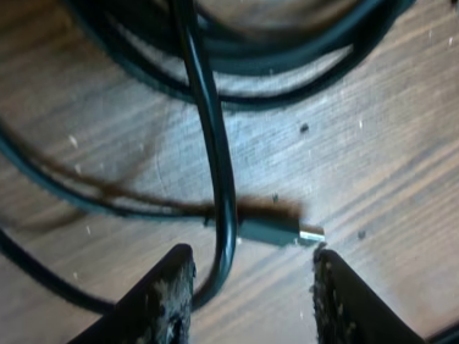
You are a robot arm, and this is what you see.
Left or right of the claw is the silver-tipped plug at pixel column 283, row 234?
Right.

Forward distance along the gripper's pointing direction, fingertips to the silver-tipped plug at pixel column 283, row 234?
2.0 in.

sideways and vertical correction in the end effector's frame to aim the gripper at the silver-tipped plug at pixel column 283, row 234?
0.4 in to the right, then 1.4 in down.

